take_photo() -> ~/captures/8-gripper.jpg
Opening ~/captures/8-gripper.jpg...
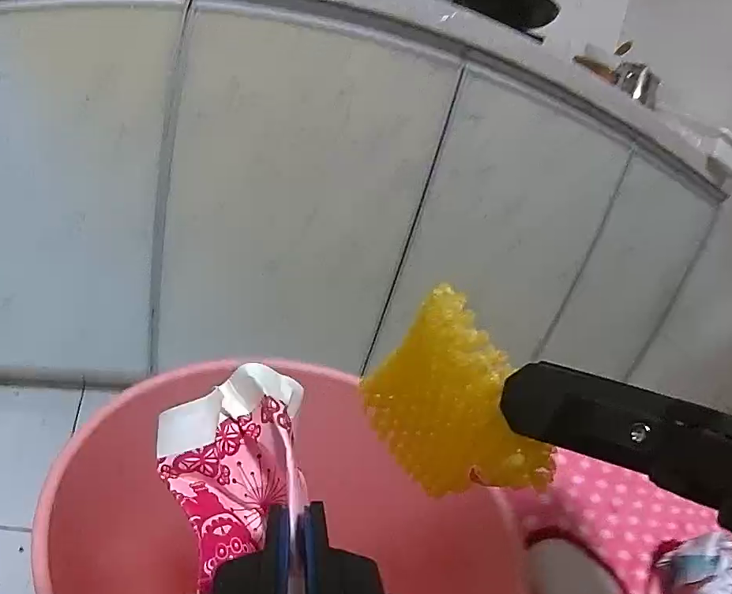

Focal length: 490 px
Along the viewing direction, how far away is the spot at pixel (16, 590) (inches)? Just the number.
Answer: 17.3
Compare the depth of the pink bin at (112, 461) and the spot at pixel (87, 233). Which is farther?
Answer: spot at pixel (87, 233)
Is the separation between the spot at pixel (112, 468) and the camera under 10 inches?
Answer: Yes
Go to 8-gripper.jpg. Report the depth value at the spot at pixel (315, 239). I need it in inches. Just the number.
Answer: 30.1
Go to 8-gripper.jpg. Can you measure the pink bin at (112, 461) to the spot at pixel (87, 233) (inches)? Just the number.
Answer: 22.1
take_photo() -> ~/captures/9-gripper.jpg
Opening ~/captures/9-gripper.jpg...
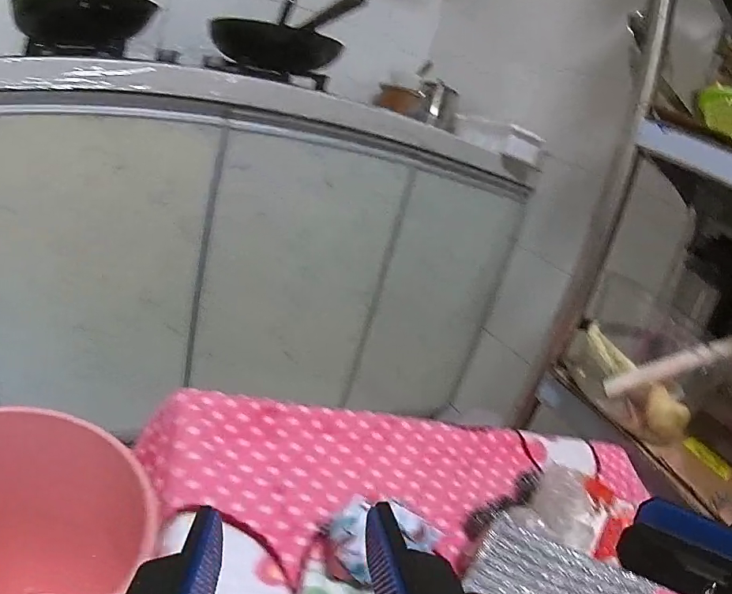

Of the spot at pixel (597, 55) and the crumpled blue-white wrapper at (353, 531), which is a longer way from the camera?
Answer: spot at pixel (597, 55)
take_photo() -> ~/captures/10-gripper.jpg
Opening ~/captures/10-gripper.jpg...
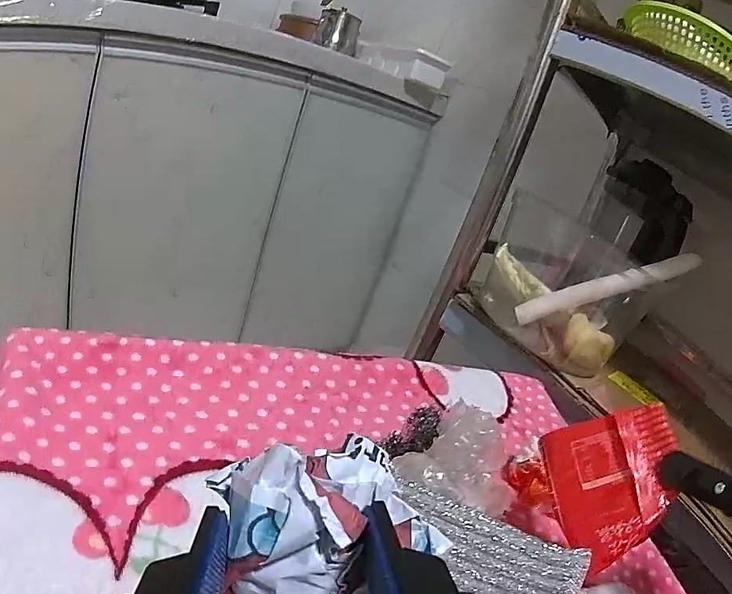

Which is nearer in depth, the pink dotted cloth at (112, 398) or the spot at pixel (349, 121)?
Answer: pink dotted cloth at (112, 398)
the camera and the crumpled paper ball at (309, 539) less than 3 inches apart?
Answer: No
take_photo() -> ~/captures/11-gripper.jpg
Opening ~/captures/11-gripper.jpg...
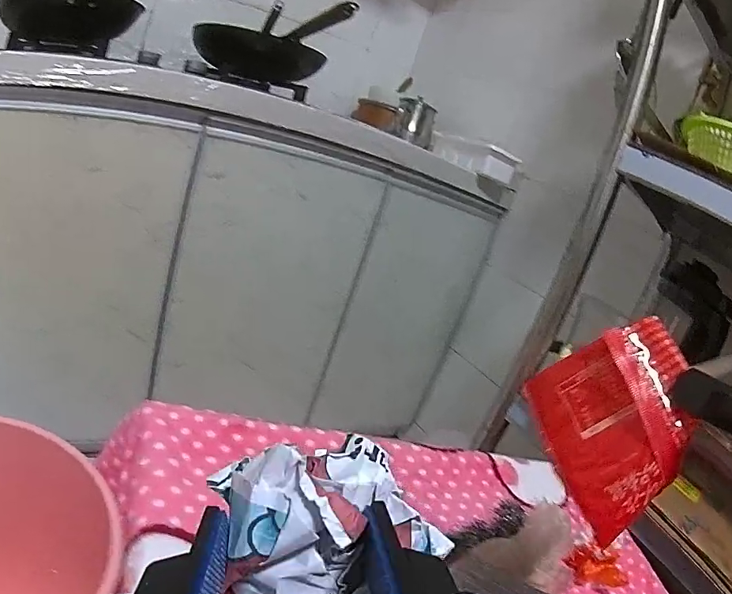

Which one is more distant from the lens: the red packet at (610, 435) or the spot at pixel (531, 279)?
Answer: spot at pixel (531, 279)
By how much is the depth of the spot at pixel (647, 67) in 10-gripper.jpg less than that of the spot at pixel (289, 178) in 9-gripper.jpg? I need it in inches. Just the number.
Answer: 16.8
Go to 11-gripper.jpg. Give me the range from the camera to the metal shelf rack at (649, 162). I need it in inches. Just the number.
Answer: 21.5
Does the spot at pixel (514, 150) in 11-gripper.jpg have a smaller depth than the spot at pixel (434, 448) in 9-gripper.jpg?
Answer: No
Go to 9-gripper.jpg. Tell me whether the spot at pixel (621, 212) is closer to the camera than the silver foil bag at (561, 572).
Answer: No
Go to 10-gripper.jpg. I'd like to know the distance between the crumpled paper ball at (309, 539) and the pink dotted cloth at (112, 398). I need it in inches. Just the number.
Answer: 9.3
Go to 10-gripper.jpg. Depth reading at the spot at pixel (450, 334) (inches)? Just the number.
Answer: 25.4
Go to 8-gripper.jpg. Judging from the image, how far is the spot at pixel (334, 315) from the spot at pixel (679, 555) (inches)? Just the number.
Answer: 27.2
